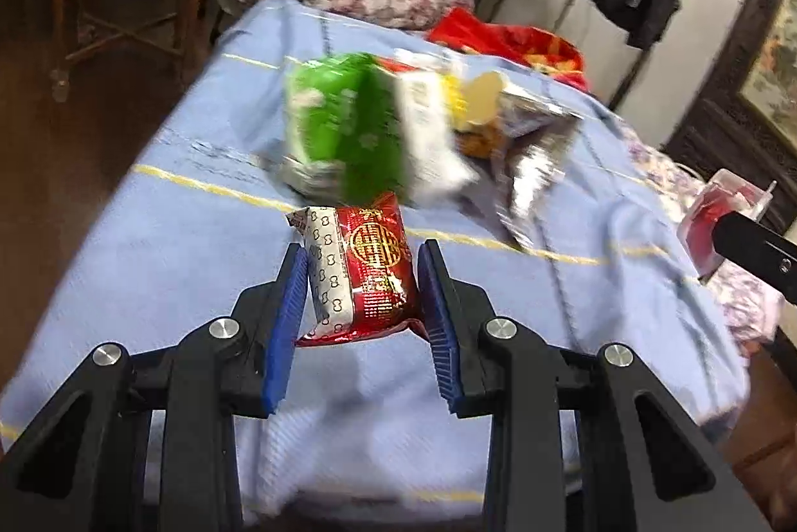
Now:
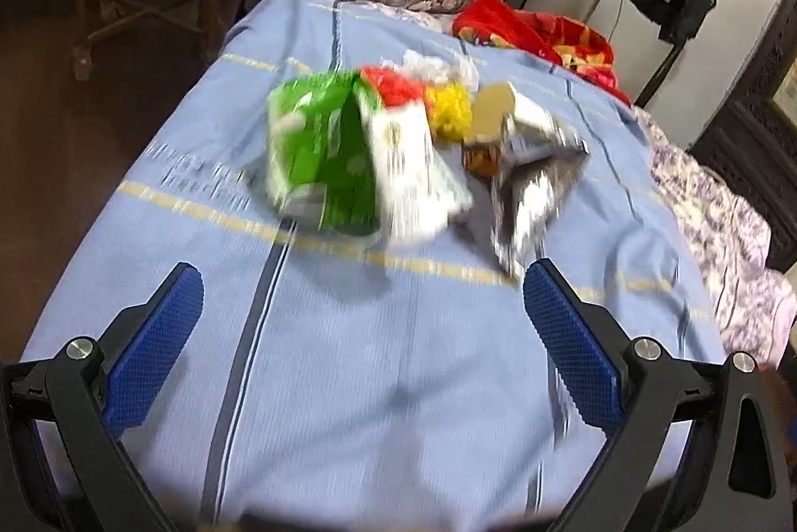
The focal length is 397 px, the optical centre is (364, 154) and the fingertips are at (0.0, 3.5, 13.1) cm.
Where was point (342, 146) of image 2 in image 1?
[358, 123]
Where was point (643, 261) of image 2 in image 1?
[635, 230]
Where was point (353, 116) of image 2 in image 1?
[367, 94]
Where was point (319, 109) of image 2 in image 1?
[336, 88]
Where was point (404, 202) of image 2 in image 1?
[427, 159]
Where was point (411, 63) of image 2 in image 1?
[405, 58]
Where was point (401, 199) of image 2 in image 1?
[425, 156]
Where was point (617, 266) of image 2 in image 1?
[612, 235]
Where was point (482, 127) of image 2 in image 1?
[475, 112]
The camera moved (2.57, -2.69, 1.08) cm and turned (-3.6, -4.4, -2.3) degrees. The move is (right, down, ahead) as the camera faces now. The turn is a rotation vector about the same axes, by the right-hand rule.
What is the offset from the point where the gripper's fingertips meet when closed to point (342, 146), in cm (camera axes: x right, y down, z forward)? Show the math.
In image 1: (358, 123)
Lens distortion: small
Without the rotation = (358, 123) rotated by (3.6, 4.4, 2.3) degrees = (390, 98)
Disparity in x = 390 - 342 = 48 px
Pixels from centre = 390 - 364 = 26 px
Depth = (focal length * move right - pixels from centre * move ahead) / disparity = (397 * 2.57 - 26 * 1.08) / 48 = (1020.29 - 28.08) / 48 = 992.21 / 48 = 20.7 cm
Right of the camera = (x - centre x) * depth / focal length = (342 - 364) * 20.7 / 397 = -1.1 cm
Down from the camera = (y - centre y) * depth / focal length = (146 - 154) * 20.7 / 397 = -0.4 cm
Offset = (right, down, depth) - fingertips = (-1.1, -0.4, 20.7) - (0.0, 3.5, 13.1) = (-1.1, -3.9, 7.6) cm
Between the fingers? no
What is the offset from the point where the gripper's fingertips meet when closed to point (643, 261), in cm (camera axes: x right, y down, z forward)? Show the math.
In image 1: (635, 230)
Lens distortion: too large to triangulate
Depth by eye: about 24.6 cm
Right of the camera: about 21.8 cm
Down from the camera: about 8.4 cm
Offset = (right, down, depth) - fingertips = (21.8, 8.4, 24.6) - (0.0, 3.5, 13.1) = (21.8, 4.9, 11.5) cm
Between the fingers? no
